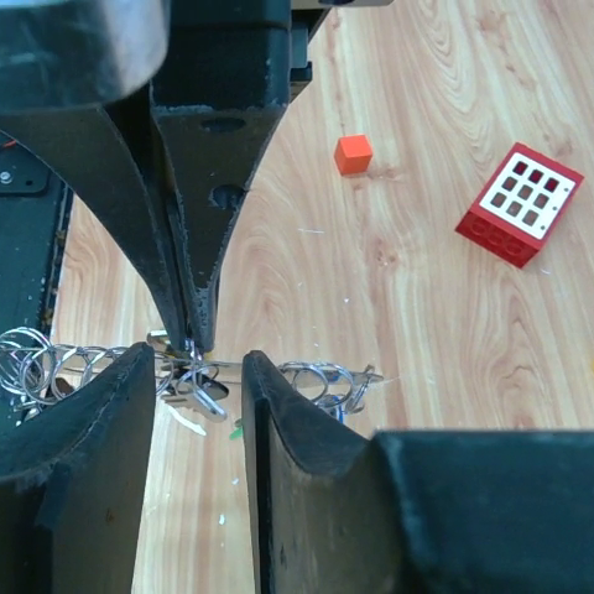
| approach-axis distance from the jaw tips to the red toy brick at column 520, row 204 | 25.7 cm |
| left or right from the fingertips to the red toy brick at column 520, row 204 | Right |
